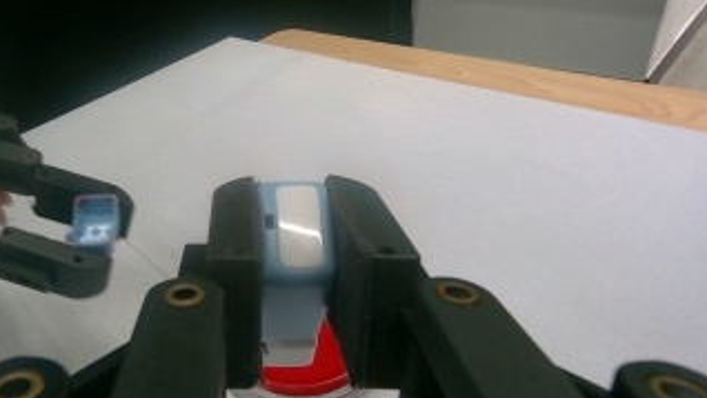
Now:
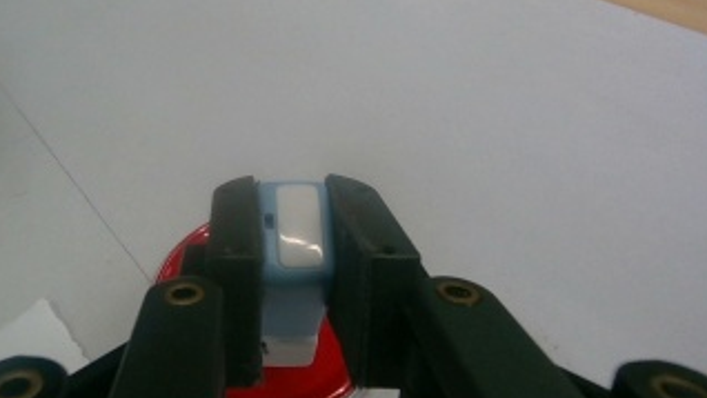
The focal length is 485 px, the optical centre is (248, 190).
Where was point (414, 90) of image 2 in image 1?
[393, 178]
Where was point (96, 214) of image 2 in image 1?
hidden
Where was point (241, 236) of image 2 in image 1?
on the gripper
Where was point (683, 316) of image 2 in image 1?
[602, 309]
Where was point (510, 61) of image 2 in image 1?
[464, 149]
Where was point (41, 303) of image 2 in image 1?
hidden
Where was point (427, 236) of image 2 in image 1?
hidden
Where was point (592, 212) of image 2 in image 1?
[532, 246]
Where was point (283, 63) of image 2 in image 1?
[294, 170]
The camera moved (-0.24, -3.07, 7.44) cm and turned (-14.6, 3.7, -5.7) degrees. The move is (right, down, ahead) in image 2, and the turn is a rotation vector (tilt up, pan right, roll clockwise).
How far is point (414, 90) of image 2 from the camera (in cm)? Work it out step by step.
Match in image 1: (393, 178)
Lens distortion: small
Corrected for the turn = (393, 178) rotated by (14.6, -3.7, 5.7) degrees = (371, 66)
Parallax in x = 371 - 414 = -43 px
Pixels from centre = 371 - 248 = 123 px
Depth = (focal length × move right - pixels from centre × move ahead) / parallax = (485 × (-0.24) - 123 × 7.44) / (-43) = (-116.4 - 915.12) / (-43) = -1031.52 / (-43) = 24.0 cm
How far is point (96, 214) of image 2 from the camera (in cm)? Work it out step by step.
Match in image 1: hidden, so can't triangulate
Depth ≈ 20.5 cm
